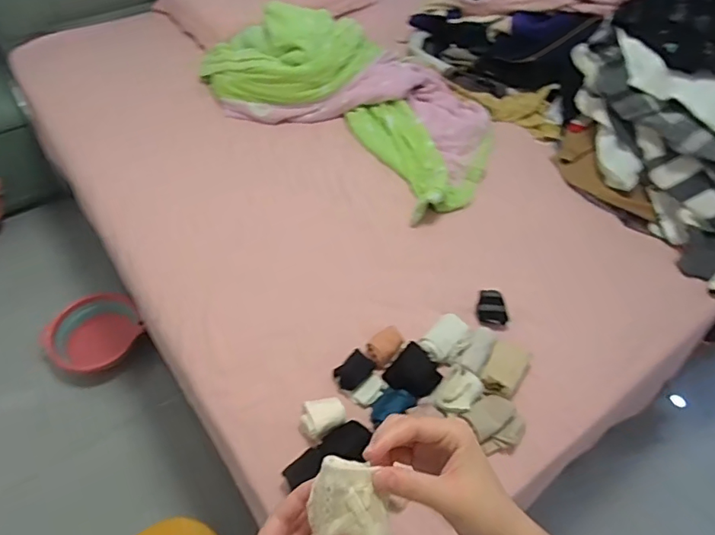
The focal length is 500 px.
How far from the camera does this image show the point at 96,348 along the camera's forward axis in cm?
152.7

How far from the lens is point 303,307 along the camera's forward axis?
105.4 centimetres

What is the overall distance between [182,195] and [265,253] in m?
0.247

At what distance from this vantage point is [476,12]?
1565 mm

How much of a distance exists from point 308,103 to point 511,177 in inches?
23.86

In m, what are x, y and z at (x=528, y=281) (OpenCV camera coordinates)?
(0.397, 0.033, 1.209)

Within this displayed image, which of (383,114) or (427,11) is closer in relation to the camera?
(383,114)

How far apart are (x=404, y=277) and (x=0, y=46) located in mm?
1729

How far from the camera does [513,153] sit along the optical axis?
1389 mm

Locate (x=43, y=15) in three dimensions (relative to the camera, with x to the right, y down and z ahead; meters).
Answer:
(-1.106, -0.889, 1.664)

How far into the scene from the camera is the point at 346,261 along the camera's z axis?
1128mm

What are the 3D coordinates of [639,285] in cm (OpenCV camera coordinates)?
(64.0, 3.9, 120.2)

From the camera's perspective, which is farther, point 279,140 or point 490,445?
point 279,140

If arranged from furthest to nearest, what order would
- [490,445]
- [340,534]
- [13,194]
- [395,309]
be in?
1. [13,194]
2. [395,309]
3. [490,445]
4. [340,534]

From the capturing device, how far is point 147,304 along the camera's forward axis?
105.1cm

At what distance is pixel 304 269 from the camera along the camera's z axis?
1.097m

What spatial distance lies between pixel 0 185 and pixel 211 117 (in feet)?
2.979

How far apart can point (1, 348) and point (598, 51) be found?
224.6 centimetres

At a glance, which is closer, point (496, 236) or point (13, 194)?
point (496, 236)

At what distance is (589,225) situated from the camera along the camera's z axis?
1.247 m

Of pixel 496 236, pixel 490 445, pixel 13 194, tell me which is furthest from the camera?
pixel 13 194

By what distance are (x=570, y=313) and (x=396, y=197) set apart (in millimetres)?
489

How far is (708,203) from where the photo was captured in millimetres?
1118
